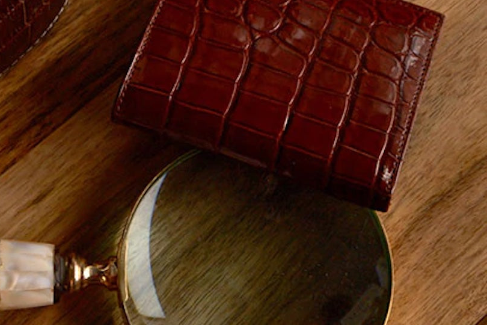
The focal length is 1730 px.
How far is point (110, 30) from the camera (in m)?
0.700
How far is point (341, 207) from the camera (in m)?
0.656
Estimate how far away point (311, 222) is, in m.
0.655
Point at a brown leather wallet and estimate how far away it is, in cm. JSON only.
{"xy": [282, 71], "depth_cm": 65.1}
